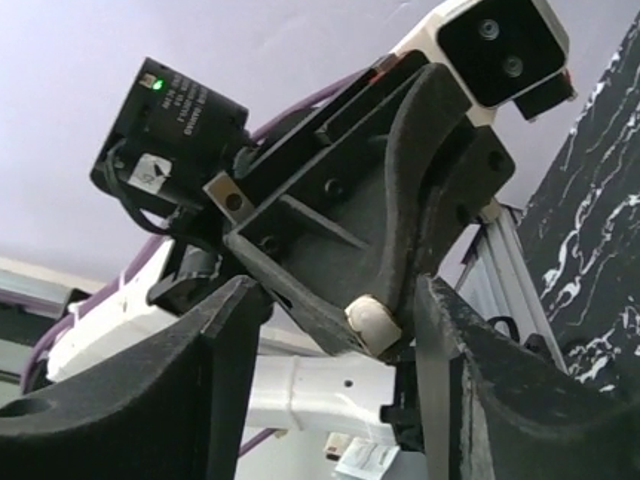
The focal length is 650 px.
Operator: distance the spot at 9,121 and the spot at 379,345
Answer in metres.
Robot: 0.721m
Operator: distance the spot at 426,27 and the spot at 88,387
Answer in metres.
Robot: 0.214m
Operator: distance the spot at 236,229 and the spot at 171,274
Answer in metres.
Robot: 0.181m
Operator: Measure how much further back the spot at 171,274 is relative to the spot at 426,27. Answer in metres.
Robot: 0.129m
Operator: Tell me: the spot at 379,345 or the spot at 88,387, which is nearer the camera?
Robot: the spot at 88,387
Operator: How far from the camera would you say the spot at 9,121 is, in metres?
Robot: 0.751m
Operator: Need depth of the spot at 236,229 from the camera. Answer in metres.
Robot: 0.216m
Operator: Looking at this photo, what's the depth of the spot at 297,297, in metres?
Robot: 0.192m
